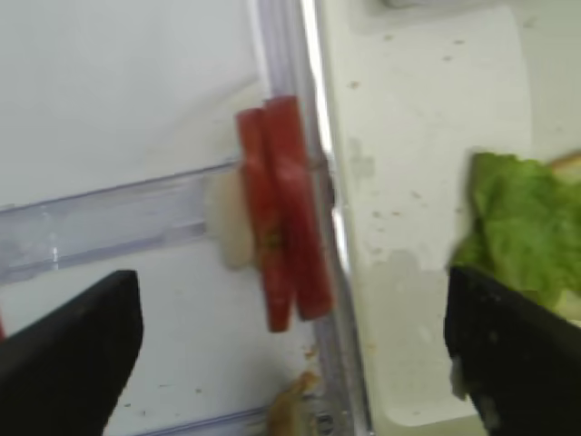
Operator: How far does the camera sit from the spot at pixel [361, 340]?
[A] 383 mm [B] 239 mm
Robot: B
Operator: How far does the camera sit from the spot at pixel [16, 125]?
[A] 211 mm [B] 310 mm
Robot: A
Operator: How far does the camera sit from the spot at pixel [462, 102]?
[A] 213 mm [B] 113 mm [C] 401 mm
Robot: A
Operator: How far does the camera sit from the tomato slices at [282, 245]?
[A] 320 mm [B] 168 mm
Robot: B
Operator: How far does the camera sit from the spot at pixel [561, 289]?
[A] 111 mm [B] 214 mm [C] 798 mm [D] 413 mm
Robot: B
